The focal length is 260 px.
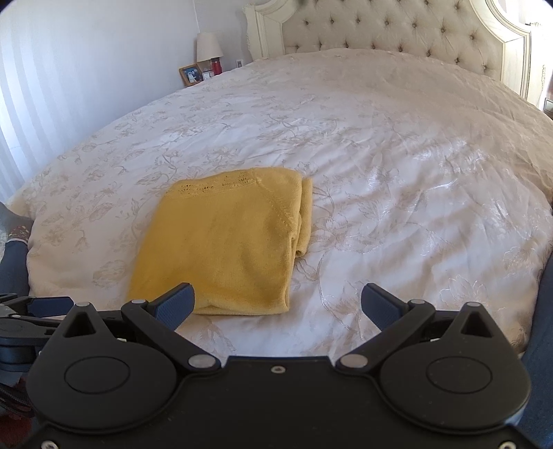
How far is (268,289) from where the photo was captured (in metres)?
0.23

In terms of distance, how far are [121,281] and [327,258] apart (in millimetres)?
250

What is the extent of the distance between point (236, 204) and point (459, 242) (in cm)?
27.8

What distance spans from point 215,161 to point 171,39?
1647mm

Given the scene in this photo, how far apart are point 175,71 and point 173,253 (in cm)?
181.0

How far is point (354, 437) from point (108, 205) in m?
0.50

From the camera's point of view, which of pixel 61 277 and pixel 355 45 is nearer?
pixel 61 277

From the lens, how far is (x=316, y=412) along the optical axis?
0.04 m

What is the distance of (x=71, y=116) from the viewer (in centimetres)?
101.7

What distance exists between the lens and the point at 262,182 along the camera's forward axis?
342mm

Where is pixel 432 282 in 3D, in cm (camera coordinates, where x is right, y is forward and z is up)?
(15.6, 22.6, -5.5)

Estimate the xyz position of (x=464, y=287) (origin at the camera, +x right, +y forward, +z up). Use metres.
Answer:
(0.191, 0.211, -0.062)

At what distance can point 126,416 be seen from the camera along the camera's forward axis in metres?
0.03

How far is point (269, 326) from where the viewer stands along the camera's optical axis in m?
0.22

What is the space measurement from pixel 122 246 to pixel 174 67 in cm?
174.4

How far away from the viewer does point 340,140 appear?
48.1cm

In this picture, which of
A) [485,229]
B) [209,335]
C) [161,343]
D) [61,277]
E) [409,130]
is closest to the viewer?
[161,343]

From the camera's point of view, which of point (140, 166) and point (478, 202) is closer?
point (478, 202)

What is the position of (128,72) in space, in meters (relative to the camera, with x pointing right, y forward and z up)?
(-0.972, 1.221, 1.005)

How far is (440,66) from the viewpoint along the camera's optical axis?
744 mm

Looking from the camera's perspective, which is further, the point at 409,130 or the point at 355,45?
the point at 355,45

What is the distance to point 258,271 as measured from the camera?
0.25m

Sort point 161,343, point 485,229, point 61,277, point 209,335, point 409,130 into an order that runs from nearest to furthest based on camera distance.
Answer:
1. point 161,343
2. point 209,335
3. point 485,229
4. point 61,277
5. point 409,130
